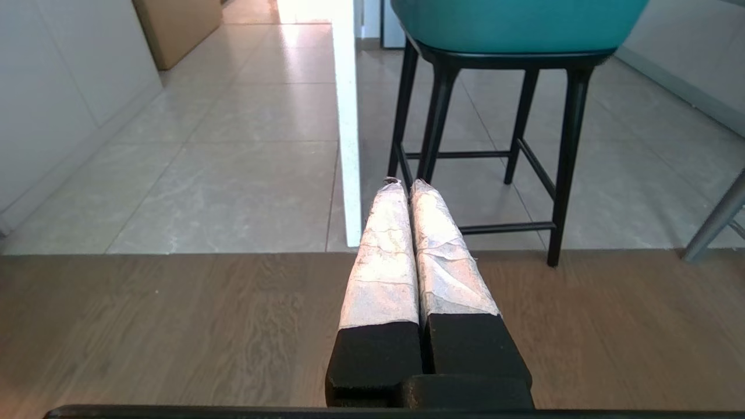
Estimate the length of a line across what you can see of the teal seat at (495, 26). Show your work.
True size ≈ 38.3 cm
Endpoints: (403, 26), (632, 26)
Size in the image = 632 − 403 = 229 px
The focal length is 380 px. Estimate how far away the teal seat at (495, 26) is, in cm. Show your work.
Distance = focal length × true size ÷ size in the image = 380 × 38.3 ÷ 229 = 63.6 cm
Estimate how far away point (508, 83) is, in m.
1.97
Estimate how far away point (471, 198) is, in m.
1.23
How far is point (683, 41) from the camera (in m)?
1.74
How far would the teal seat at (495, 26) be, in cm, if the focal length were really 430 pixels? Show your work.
Distance = focal length × true size ÷ size in the image = 430 × 38.3 ÷ 229 = 71.9 cm
